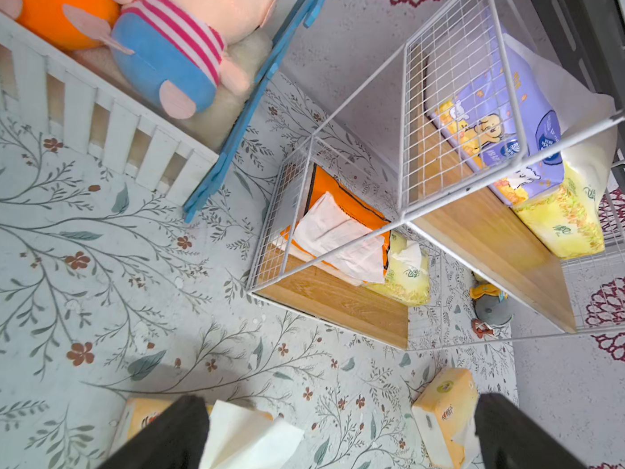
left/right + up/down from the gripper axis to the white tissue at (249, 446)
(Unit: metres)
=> The in-plane displacement from the gripper axis to the white tissue at (249, 446) amounts to 0.079 metres to the left and 0.157 metres down.
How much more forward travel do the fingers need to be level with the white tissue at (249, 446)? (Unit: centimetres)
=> 8.1 centimetres from the fingertips.
